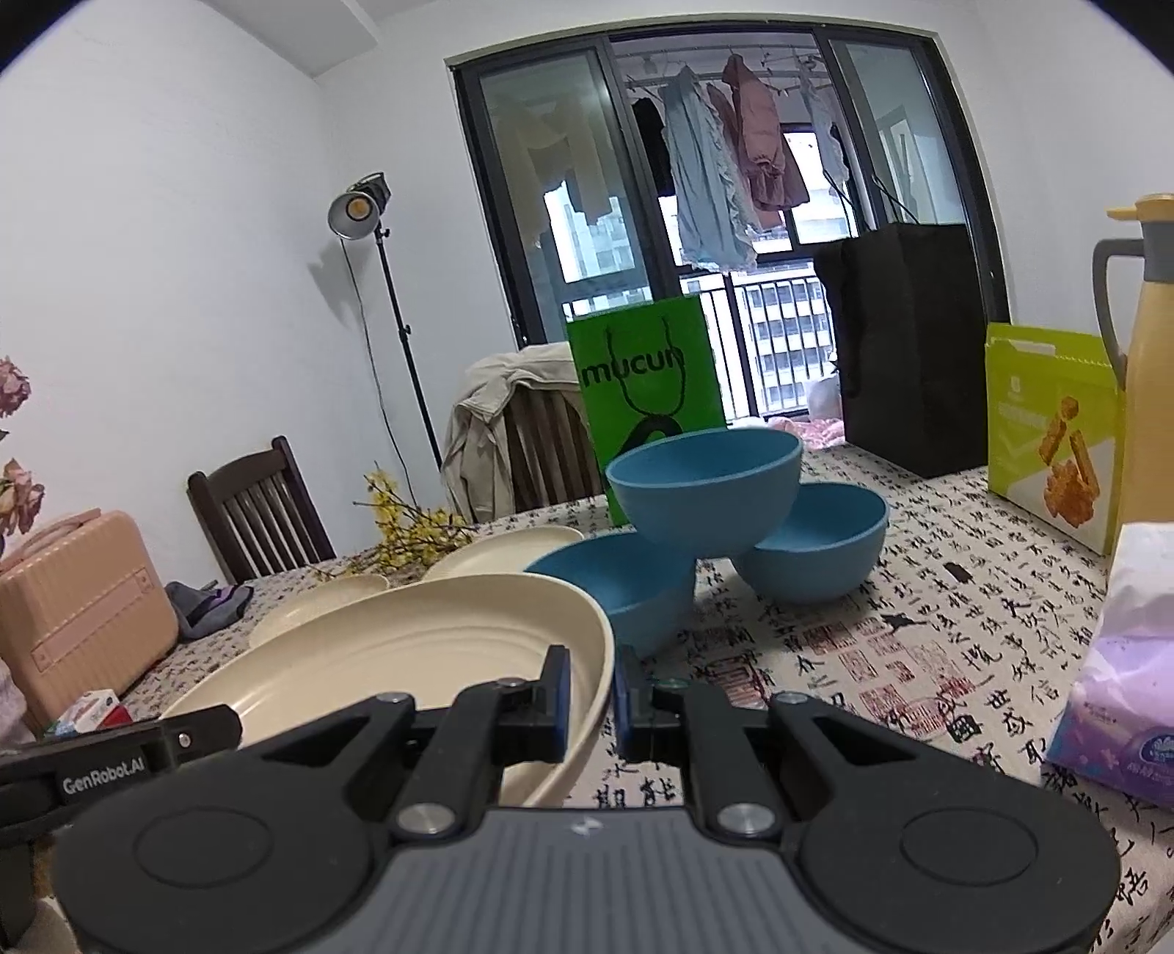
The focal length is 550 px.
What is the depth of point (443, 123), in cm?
176.6
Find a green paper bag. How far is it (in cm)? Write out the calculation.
Location: (646, 369)
Endpoints: (583, 395), (714, 365)
Size in the image = sqrt((714 - 583)^2 + (395 - 365)^2) = 134 px
Actual size: about 17.3 cm
Depth = focal length * actual size / size in the image = 550 * 17.3 / 134 = 71.0 cm
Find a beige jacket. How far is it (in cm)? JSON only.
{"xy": [478, 475], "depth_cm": 150.3}
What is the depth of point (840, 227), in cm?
347.2
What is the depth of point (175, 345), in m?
0.968
